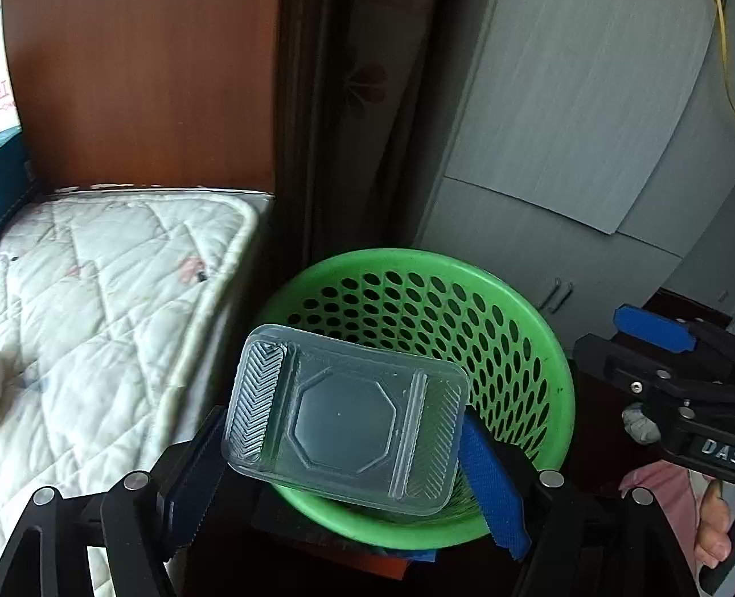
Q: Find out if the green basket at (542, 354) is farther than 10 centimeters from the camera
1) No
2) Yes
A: 2
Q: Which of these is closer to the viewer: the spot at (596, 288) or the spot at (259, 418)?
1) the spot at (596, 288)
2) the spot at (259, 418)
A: 2
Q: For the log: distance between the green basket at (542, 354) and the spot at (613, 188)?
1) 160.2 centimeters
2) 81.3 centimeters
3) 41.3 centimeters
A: 3
